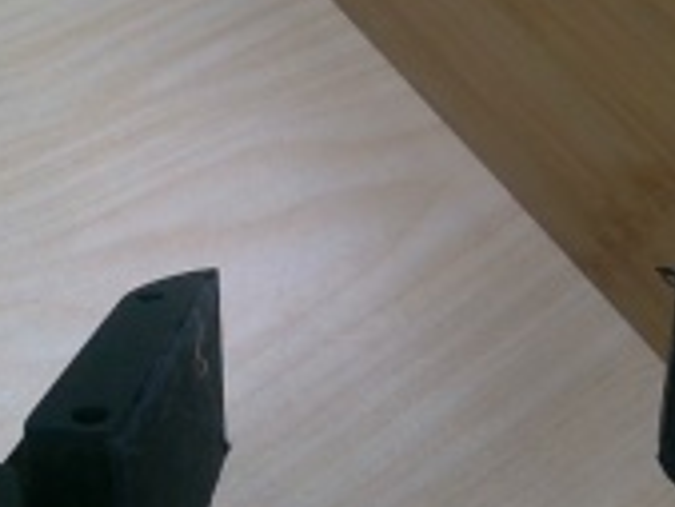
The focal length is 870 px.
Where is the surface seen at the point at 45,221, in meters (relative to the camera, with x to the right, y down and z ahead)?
(-0.057, -0.006, 0.172)

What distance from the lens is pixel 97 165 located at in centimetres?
18.1

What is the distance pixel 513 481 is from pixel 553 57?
75 millimetres

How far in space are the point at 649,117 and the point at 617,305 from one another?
4.3 cm

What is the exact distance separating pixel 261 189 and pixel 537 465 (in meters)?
0.08

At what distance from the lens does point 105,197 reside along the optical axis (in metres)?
0.18

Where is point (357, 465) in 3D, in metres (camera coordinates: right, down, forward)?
(0.004, 0.036, 0.148)

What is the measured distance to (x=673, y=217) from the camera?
0.474 ft

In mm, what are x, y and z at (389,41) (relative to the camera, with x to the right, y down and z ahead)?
(12, -48, 199)

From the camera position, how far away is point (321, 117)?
7.56 inches

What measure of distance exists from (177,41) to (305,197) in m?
0.05

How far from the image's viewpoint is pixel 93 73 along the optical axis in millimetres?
195

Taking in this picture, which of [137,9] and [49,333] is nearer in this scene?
[49,333]

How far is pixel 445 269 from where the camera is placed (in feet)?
0.56

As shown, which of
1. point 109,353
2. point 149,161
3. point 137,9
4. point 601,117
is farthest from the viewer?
point 137,9

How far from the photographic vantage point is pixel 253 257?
170mm

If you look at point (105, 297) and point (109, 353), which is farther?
point (105, 297)

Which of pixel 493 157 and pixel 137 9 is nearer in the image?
pixel 493 157

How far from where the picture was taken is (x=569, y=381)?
0.16 meters

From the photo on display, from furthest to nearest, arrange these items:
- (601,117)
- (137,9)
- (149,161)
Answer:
1. (137,9)
2. (149,161)
3. (601,117)

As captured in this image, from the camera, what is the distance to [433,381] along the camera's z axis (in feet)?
0.52

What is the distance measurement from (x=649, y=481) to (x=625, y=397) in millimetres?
16
